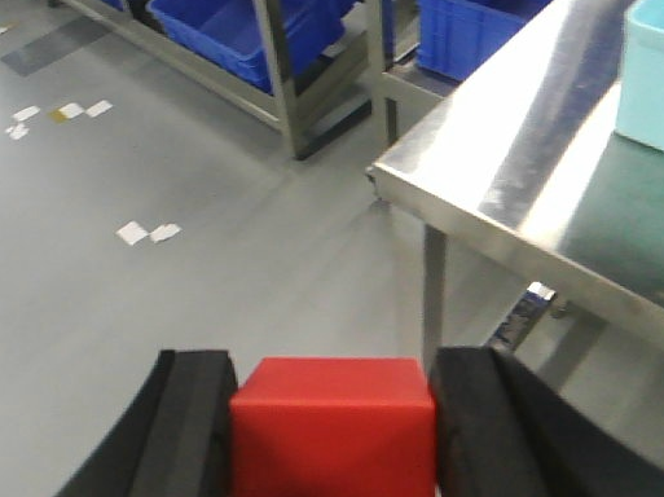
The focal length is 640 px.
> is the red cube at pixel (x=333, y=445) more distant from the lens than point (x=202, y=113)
No
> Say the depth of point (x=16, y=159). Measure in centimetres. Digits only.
166.2
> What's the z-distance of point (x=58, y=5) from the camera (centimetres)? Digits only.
212.0
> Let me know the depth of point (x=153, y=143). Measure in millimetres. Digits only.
1656
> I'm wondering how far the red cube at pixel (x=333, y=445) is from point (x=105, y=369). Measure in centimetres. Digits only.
125.2
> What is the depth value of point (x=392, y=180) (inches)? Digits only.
19.0
